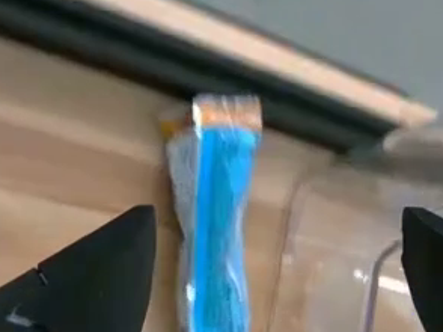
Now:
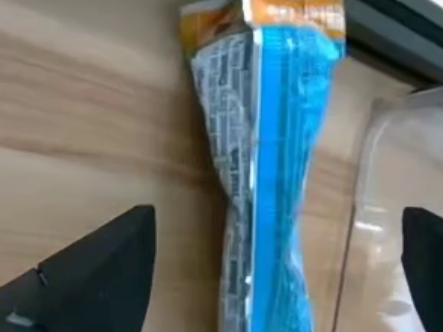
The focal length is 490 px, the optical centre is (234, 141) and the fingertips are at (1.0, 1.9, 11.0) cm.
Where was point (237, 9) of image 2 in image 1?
[191, 115]
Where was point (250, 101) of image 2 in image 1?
[192, 172]
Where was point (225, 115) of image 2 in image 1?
[182, 182]
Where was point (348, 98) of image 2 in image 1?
[281, 166]
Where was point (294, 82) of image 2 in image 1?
[218, 159]
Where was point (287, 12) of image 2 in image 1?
[222, 115]
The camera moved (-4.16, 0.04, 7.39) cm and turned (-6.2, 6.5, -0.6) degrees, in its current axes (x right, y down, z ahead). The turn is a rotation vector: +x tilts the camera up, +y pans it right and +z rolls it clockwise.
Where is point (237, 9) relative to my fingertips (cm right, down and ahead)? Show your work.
Same point in image 1: (191, 115)
Lens distortion: small
With the camera's turn undone = (191, 115) rotated by (6.2, -6.5, 0.6) degrees = (134, 60)
Shift in x = 134 - 237 = -103 px
Pixels from centre = 134 - 234 = -100 px
Depth = (focal length * move right - pixels from centre * move ahead) / shift = (490 * (-4.16) - (-100) * 7.39) / (-103) = (-2038.4 - (-739)) / (-103) = -1299.4 / (-103) = 12.6 cm
Right of the camera = (x - centre x) * depth / focal length = (237 - 234) * 12.6 / 490 = 0.1 cm
Down from the camera = (y - centre y) * depth / focal length = (9 - 141) * 12.6 / 490 = -3.4 cm
From the fingertips = (right, down, depth) - fingertips = (0.1, -3.4, 12.6) - (1.0, 1.9, 11.0) = (-0.9, -5.3, 1.6) cm
Between the fingers? no
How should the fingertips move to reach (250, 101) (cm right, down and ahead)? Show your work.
Same point in image 1: (192, 172)
Lens distortion: small
With the camera's turn undone = (192, 172) rotated by (6.2, -6.5, 0.6) degrees = (135, 118)
Shift in x = 135 - 250 = -115 px
Pixels from centre = 135 - 234 = -99 px
Depth = (focal length * move right - pixels from centre * move ahead) / shift = (490 * (-4.16) - (-99) * 7.39) / (-115) = (-2038.4 - (-731.61)) / (-115) = -1306.79 / (-115) = 11.4 cm
Right of the camera = (x - centre x) * depth / focal length = (250 - 234) * 11.4 / 490 = 0.4 cm
Down from the camera = (y - centre y) * depth / focal length = (101 - 141) * 11.4 / 490 = -0.9 cm
From the fingertips = (right, down, depth) - fingertips = (0.4, -0.9, 11.4) - (1.0, 1.9, 11.0) = (-0.6, -2.8, 0.4) cm
Between the fingers? no
